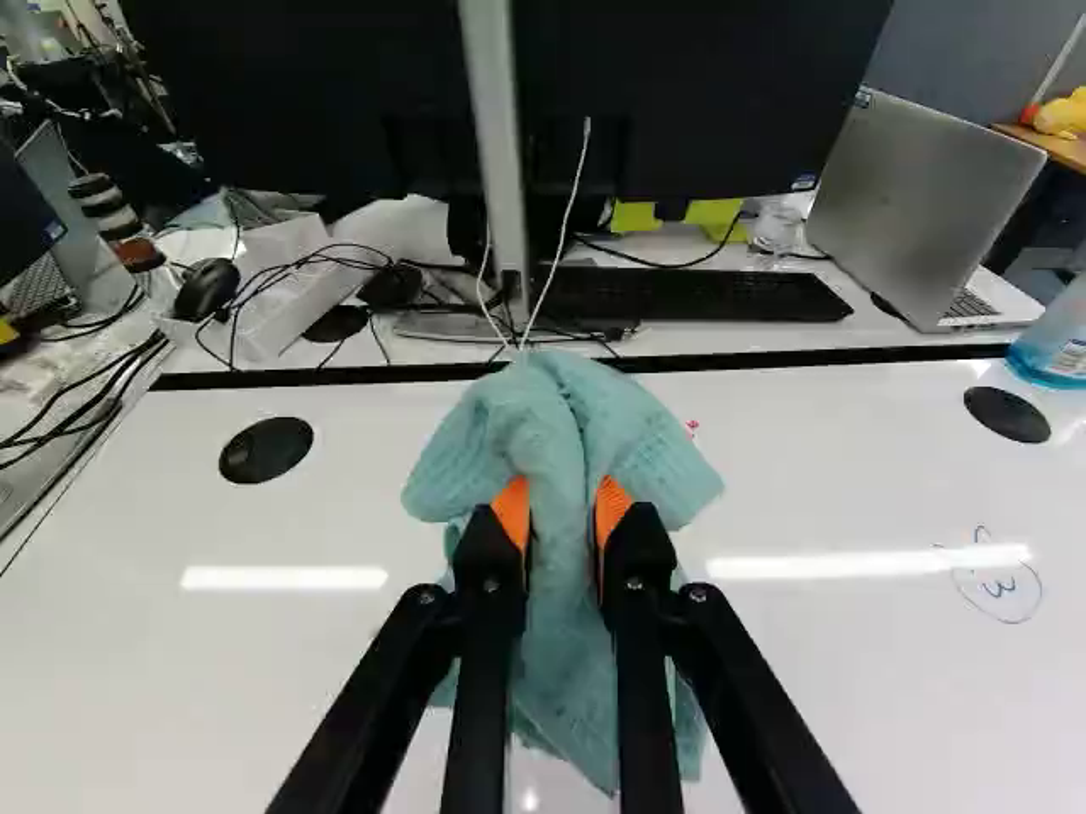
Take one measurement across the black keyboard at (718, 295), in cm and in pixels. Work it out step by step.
Real span ~ 41.3 cm
Opposite edges: (549, 291), (841, 299)
Span in pixels = sqrt((841 - 549)**2 + (299 - 291)**2) = 292 px
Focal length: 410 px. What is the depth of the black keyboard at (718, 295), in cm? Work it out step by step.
Distance from the camera = focal length * real span / span in pixels = 410 * 41.3 / 292 = 58.0 cm
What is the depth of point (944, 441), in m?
0.433
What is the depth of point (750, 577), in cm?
33.6
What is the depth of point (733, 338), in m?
0.548
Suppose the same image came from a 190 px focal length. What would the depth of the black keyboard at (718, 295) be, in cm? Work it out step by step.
Distance from the camera = focal length * real span / span in pixels = 190 * 41.3 / 292 = 26.9 cm
